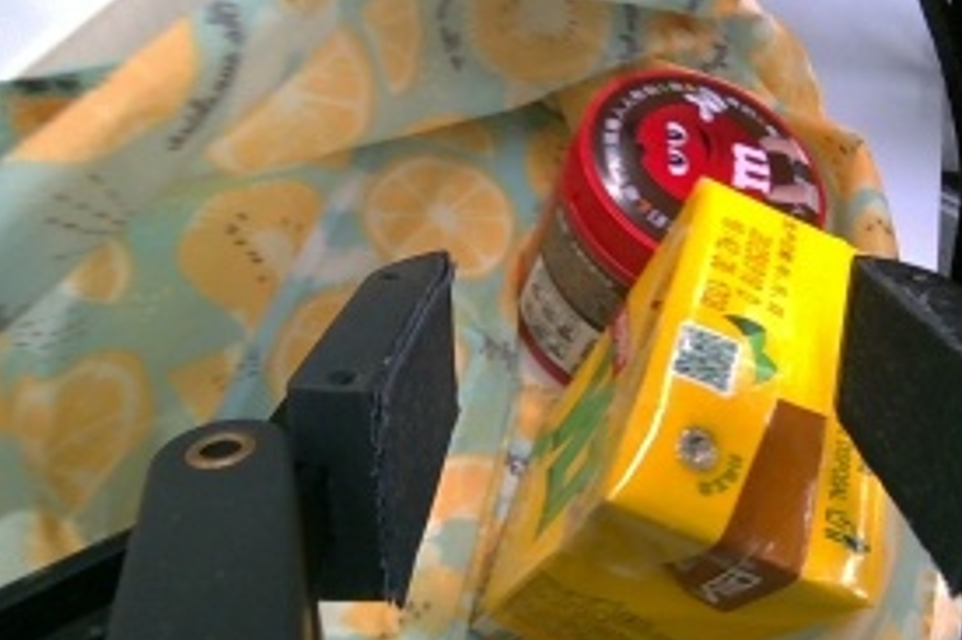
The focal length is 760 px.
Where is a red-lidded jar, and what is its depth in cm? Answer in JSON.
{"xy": [673, 131], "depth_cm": 18.5}
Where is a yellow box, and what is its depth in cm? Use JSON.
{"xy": [694, 529], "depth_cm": 10.1}
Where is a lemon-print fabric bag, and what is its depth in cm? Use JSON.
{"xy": [169, 264], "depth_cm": 17.3}
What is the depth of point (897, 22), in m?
0.38
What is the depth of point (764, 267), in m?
0.13
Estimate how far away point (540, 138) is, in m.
0.27
